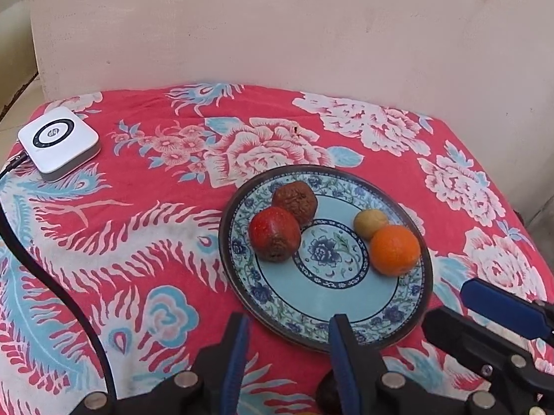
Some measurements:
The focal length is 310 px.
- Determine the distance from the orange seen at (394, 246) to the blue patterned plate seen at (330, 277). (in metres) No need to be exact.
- 0.05 metres.
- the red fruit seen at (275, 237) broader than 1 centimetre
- Yes.
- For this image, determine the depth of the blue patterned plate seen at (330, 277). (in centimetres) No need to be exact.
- 19 centimetres.
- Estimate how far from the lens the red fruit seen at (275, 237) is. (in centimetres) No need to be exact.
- 17 centimetres.
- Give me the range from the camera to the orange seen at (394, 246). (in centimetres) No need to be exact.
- 18 centimetres.
